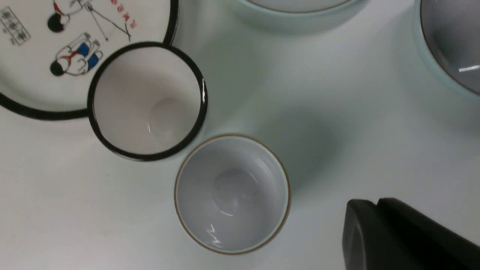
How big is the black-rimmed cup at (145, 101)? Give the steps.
True size ~ 7.8 cm
Endpoints: (87, 101), (207, 101)
Size in the image = 207 - 87 = 120 px
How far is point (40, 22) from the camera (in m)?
0.304
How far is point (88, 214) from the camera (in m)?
0.285
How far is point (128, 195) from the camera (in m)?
0.287
